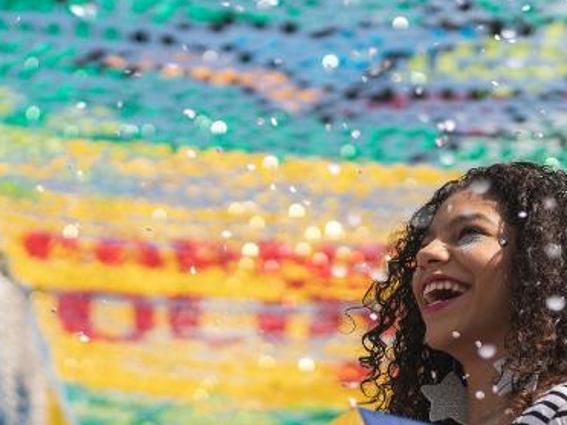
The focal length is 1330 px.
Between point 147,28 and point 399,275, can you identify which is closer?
point 399,275

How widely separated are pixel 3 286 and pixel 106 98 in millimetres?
883

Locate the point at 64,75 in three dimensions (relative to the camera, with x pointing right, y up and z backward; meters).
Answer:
(-0.74, 0.46, -4.57)

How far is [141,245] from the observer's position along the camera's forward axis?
5046mm

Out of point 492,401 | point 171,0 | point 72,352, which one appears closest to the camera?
point 492,401

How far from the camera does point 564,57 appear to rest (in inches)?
175

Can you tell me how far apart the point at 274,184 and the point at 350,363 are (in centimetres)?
84

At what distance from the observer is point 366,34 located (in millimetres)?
4482

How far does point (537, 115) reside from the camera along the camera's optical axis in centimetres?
452

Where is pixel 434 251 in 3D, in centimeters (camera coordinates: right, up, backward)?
(20, -5, -171)

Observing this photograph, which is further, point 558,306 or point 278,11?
point 278,11

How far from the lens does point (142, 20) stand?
4.51 metres

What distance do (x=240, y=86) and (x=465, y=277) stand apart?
3.00m

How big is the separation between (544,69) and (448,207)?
2787 millimetres

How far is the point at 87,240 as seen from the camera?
5003 mm

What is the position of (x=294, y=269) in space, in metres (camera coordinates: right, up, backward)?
(0.04, -0.22, -5.10)

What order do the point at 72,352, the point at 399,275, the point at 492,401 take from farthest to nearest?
the point at 72,352 → the point at 399,275 → the point at 492,401

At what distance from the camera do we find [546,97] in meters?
4.48

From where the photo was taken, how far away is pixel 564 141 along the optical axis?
451 centimetres

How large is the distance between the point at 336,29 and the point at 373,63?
0.56 feet

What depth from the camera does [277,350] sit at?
5.18 m

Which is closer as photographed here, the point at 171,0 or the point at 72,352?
the point at 171,0

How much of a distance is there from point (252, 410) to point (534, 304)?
148 inches
